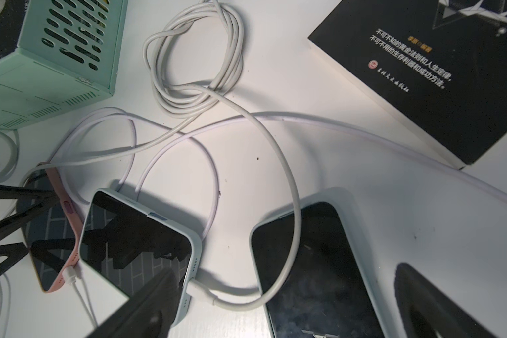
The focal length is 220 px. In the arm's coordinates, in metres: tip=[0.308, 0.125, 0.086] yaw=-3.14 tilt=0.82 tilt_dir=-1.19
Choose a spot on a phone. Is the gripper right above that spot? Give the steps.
Phone: at (134, 243)
Going straight down, the gripper lands at: (316, 252)
Gap right in the image ≈ -0.170 m
Gap up in the image ≈ -0.003 m
Image right, in the arm's axes = (cos(yaw), sin(yaw)) = (cos(-3.14), sin(-3.14)) = (-1.000, -0.002)
Image up, in the arm's axes = (-sin(yaw), cos(yaw)) = (0.002, -1.000)
Move = gap right × image right + gap up × image up = -0.170 × (-1.000, -0.002) + (-0.003) × (0.002, -1.000) = (0.170, 0.003) m
Goal = tip + move = (0.308, 0.125) + (0.170, 0.003) = (0.478, 0.128) m
Distance to move = √(0.170² + 0.003²) = 0.170 m
Lined up (within 0.02 m)? 0.170 ≥ 0.02, so no
